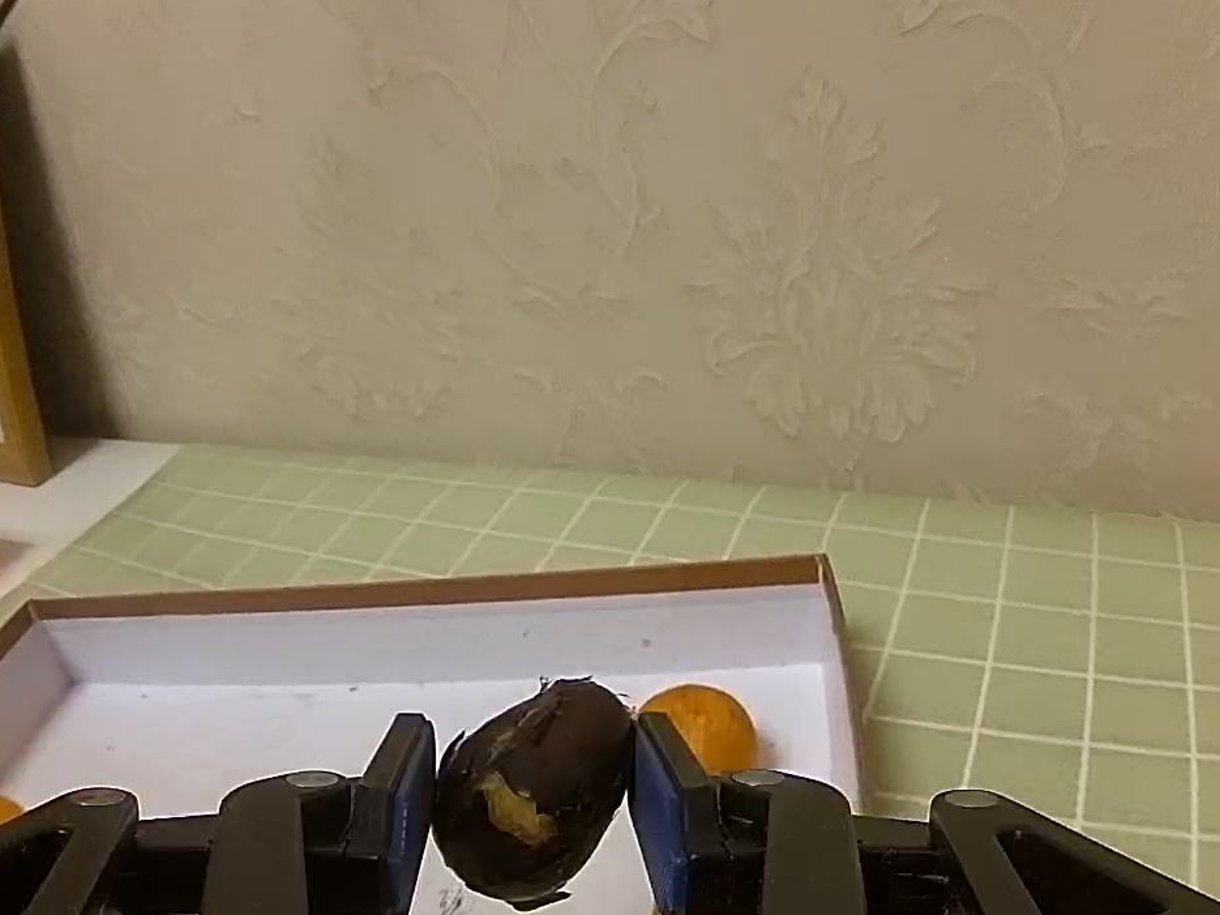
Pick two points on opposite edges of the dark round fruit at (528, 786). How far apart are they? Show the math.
True size ≈ 3.4 cm
Edges: (471, 888), (588, 680)
Size in pixels = √((588 − 471)² + (888 − 680)²) = 239 px
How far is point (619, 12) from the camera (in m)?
0.390
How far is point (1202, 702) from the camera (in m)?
0.266
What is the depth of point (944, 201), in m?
0.367
